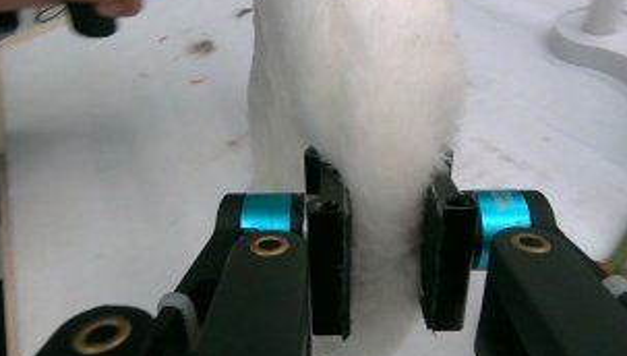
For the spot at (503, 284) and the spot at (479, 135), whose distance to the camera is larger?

the spot at (479, 135)

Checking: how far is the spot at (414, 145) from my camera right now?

9.6 cm

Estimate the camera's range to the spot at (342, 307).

8.8 cm

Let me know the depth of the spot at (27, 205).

29.5 cm

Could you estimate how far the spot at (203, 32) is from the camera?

42.9 cm

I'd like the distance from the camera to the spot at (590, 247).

19.6 cm

